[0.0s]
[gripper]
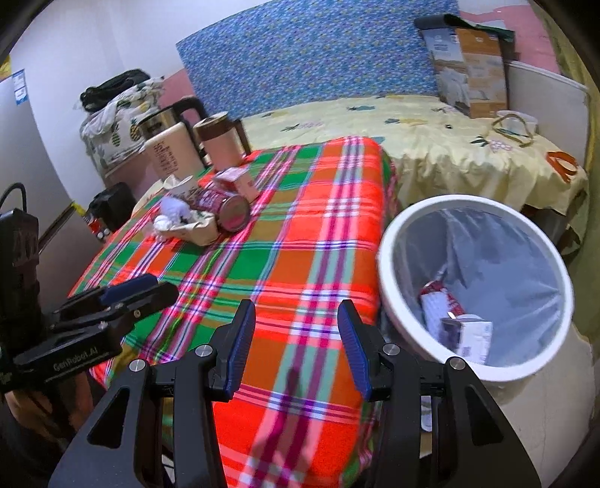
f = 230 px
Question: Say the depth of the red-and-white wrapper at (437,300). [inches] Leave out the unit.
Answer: 10.5

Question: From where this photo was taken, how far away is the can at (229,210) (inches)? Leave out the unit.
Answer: 11.6

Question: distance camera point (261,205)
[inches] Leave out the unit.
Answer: 13.7

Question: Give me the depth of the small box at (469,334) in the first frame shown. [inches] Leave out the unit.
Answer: 5.9

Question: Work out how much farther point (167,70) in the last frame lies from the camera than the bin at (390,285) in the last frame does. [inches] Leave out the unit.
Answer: 35.5

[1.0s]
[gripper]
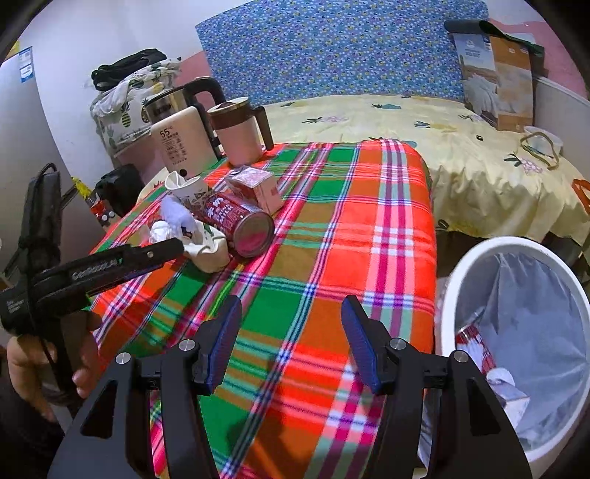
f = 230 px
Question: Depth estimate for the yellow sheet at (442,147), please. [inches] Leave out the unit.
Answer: 19.5

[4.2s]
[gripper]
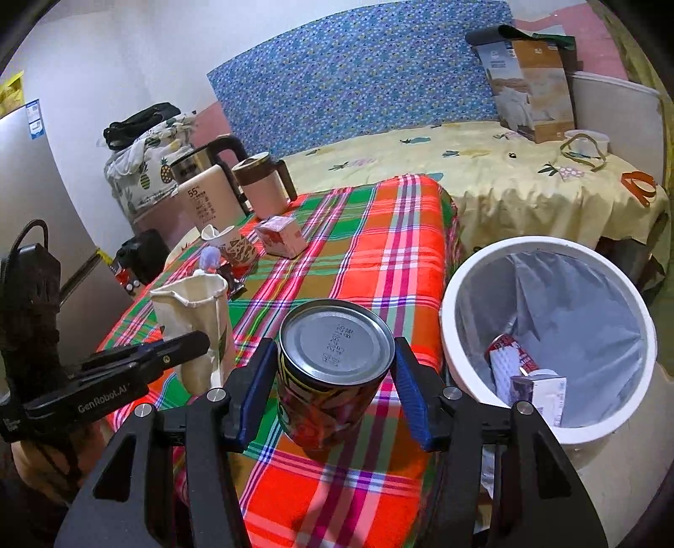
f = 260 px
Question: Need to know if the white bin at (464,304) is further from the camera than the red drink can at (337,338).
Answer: Yes.

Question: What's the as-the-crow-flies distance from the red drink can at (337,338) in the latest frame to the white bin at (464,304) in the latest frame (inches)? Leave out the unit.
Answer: 7.4

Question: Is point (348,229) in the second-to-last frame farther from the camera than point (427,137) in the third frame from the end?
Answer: No.

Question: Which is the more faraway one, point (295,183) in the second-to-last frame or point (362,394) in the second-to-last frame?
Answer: point (295,183) in the second-to-last frame

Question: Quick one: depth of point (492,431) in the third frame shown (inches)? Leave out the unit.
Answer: 2.4

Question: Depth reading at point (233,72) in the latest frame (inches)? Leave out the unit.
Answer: 46.2

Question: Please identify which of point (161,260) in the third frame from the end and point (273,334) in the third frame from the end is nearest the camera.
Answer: point (273,334) in the third frame from the end

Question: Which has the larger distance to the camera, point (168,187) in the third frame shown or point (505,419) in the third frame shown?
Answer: point (168,187) in the third frame shown

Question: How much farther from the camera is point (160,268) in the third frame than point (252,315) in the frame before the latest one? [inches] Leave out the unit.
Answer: 36.9

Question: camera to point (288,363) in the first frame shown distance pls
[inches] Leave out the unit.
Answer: 6.5

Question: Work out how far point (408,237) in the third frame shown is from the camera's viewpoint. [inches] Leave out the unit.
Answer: 12.7

